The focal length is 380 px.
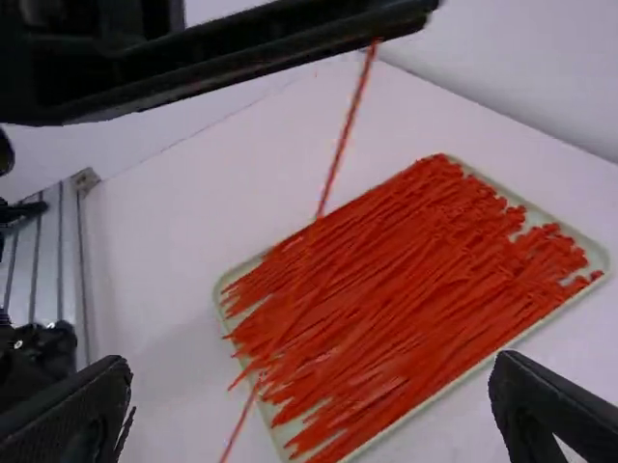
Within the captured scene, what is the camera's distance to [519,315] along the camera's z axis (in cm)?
35.0

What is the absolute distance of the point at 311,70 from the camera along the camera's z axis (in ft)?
2.676

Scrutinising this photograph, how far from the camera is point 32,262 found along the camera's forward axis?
1.852ft

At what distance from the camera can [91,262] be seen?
1.898ft

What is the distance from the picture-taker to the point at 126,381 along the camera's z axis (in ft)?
0.311

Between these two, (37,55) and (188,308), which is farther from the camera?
(188,308)

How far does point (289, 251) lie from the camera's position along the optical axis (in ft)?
1.592

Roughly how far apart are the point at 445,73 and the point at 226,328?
1.882ft

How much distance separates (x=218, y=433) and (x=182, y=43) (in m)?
0.376

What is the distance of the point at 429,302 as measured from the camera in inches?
15.28

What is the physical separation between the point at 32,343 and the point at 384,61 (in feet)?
2.617

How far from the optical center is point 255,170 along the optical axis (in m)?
0.631

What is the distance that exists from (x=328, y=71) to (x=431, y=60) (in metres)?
0.219

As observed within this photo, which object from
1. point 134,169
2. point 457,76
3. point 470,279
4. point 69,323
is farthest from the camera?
point 134,169

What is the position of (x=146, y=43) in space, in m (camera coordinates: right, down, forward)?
(-0.029, -0.034, 0.066)

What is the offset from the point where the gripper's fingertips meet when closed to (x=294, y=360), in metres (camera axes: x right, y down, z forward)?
(-0.016, 0.092, 0.291)

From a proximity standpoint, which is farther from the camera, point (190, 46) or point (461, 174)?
point (461, 174)

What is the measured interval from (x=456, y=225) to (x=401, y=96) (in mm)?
331

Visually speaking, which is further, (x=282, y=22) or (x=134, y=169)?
(x=134, y=169)

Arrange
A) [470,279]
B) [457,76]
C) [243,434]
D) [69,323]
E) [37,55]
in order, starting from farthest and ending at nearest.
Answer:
1. [457,76]
2. [69,323]
3. [470,279]
4. [243,434]
5. [37,55]

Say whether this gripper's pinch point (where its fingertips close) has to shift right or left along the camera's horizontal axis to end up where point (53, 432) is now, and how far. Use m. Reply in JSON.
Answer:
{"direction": "left", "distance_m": 0.047}

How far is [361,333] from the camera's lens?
385 mm

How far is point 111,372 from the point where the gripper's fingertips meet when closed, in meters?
0.047

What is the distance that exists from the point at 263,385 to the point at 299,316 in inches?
3.15

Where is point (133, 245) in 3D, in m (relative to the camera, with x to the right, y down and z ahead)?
(-0.272, 0.015, 0.581)

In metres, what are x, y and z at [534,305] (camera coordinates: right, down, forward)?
(0.211, 0.065, 0.353)

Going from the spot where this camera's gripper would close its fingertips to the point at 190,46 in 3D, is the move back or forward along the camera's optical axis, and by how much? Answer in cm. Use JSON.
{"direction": "back", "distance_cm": 2.7}
